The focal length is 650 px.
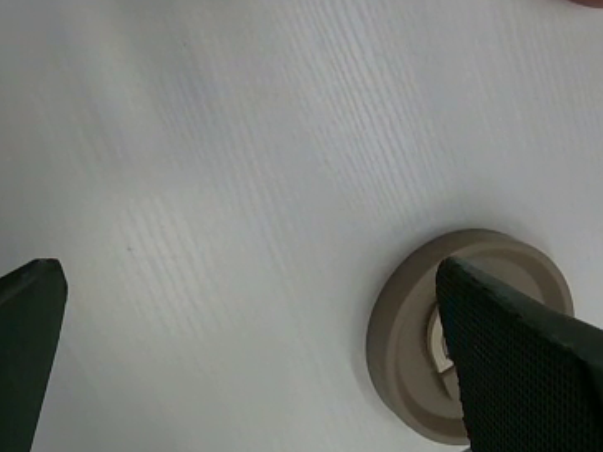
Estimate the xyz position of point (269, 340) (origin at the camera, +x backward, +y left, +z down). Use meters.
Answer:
(-0.324, 0.017, 0.056)

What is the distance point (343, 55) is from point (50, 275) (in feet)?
0.665

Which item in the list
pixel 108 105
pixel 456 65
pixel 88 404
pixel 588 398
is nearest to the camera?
pixel 588 398

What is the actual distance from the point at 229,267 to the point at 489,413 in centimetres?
19.7

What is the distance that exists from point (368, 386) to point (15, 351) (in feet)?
0.851

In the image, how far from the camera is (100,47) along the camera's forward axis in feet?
0.859

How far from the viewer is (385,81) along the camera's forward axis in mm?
313

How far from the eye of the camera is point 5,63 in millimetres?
250

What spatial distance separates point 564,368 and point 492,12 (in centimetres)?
27.0

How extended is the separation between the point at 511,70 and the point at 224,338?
7.79 inches

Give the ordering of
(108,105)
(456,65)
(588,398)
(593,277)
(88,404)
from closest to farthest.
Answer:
(588,398)
(108,105)
(88,404)
(456,65)
(593,277)

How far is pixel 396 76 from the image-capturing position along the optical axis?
0.314 meters

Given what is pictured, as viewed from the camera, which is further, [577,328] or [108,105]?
[108,105]

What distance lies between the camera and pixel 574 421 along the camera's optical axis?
91 mm

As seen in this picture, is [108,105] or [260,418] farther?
[260,418]

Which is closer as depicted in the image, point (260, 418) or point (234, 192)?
point (234, 192)

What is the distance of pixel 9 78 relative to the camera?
0.252m

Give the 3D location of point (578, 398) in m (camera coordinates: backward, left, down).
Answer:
(-0.089, -0.036, 0.022)

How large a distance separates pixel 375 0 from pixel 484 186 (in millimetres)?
114

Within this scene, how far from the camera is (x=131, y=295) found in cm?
29.3

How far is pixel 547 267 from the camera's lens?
353 mm

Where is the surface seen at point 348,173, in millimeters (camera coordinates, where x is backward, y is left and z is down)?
(-318, -22, -26)

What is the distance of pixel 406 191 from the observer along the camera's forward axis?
33.2 centimetres
